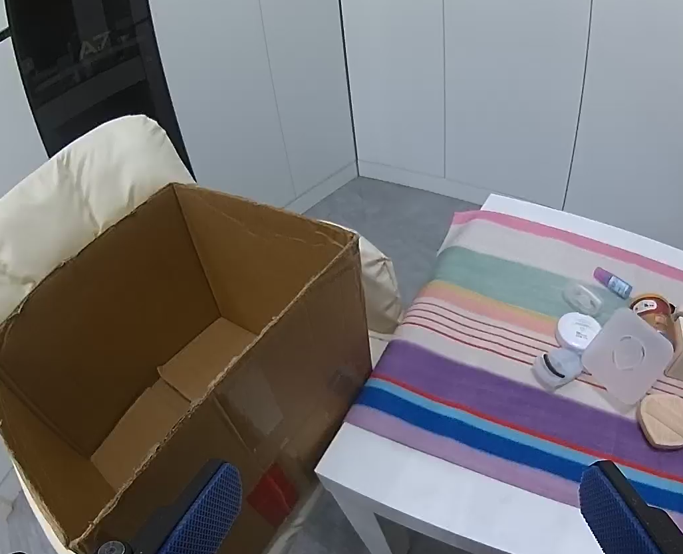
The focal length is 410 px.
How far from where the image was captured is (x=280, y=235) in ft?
1.252

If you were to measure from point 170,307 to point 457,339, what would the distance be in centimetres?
35.9

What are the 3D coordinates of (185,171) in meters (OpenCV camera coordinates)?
(-0.263, -0.182, 0.634)

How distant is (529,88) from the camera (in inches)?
43.07

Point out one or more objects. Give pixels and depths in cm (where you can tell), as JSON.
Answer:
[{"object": "large cardboard box", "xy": [179, 364], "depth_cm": 51.0}, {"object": "cream padded chair", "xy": [46, 217]}]

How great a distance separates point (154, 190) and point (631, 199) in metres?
1.295

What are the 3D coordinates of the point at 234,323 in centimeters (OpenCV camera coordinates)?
(-15.3, 6.2, 56.6)

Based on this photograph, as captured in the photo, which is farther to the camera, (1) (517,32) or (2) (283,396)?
(1) (517,32)

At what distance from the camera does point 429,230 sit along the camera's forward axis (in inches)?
55.29

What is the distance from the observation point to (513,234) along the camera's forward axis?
568 mm

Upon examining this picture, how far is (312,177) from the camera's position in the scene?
1594 millimetres

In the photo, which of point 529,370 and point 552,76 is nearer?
point 529,370

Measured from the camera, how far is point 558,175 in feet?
3.938

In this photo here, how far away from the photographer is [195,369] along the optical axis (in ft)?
1.647

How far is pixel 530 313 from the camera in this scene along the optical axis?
445mm

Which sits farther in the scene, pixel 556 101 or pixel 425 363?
pixel 556 101

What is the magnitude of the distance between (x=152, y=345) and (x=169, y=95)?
0.835 m

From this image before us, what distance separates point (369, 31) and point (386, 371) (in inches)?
54.45
